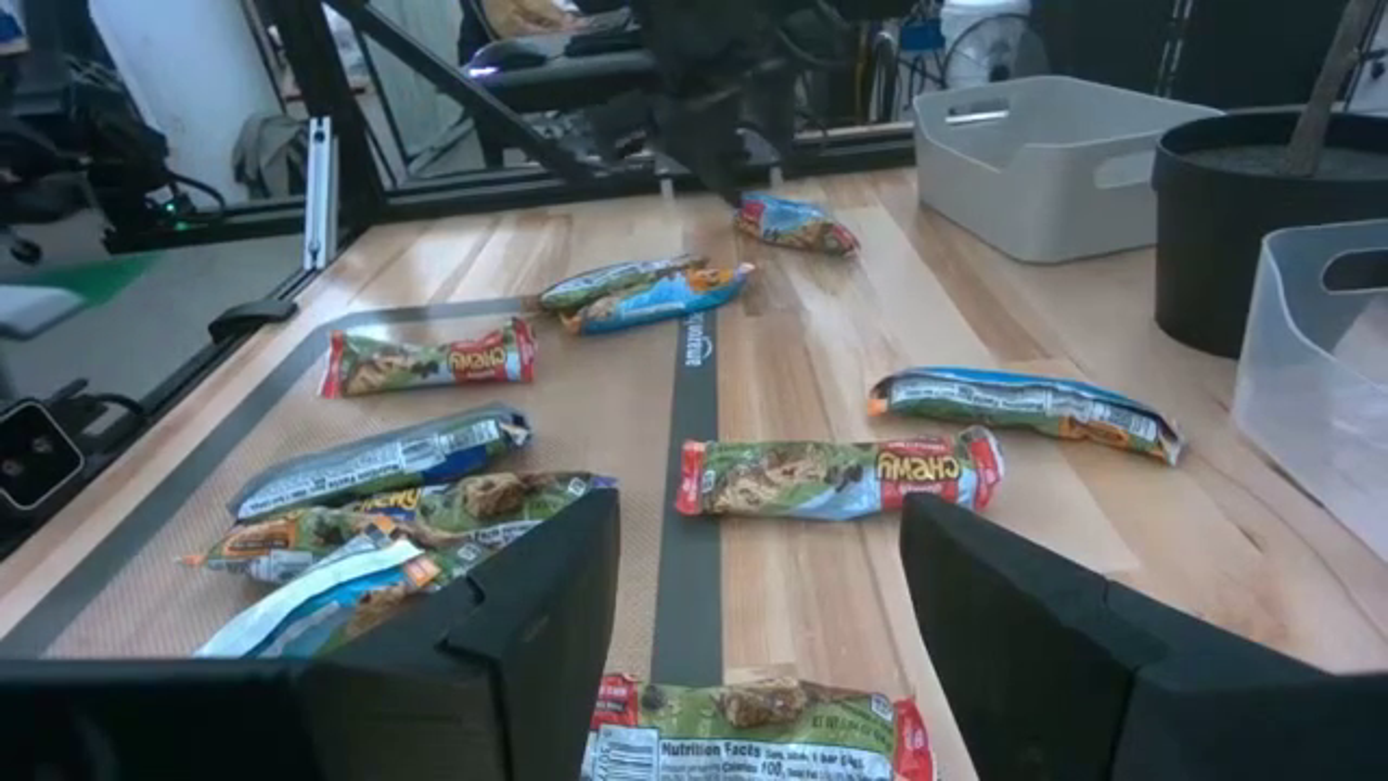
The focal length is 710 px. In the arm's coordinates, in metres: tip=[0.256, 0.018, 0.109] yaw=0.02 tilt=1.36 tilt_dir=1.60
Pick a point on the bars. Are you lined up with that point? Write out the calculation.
Bars: at (836, 474)
Spot straight below the gripper: below the image
Gap right in the image: about 0.040 m
Gap up in the image: about 0.143 m
Image right, in the arm's axes = (cos(yaw), sin(yaw)) = (cos(0.02), sin(0.02)) = (1.000, 0.020)
Image up, in the arm's axes = (-sin(yaw), cos(yaw)) = (-0.020, 1.000)
Move = gap right * image right + gap up * image up = 0.040 * (1.000, 0.020) + 0.143 * (-0.020, 1.000) = (0.037, 0.144) m
Target = tip + move = (0.256, 0.018) + (0.037, 0.144) = (0.293, 0.162) m
Length of the move = sqrt(0.037^2 + 0.144^2) = 0.149 m
Lined up (within 0.02 m)? 0.149 >= 0.02, so no
